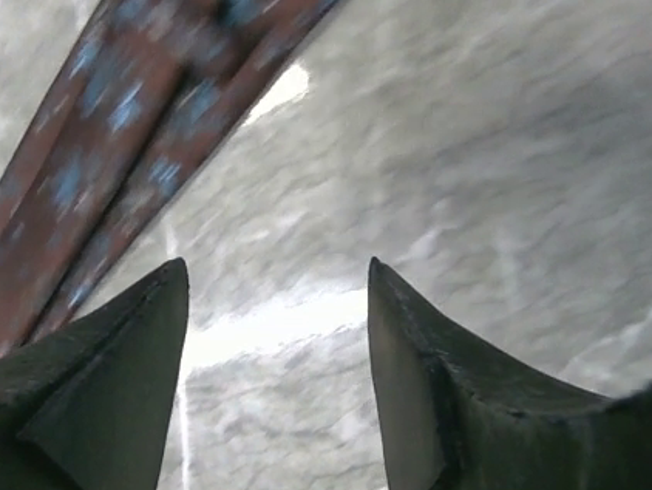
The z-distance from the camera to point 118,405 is 9.3 cm.
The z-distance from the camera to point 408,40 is 19.1 cm.
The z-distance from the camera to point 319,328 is 22.8 cm.
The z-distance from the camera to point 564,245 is 20.1 cm.
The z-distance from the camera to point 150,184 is 22.4 cm.
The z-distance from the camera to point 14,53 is 21.9 cm.
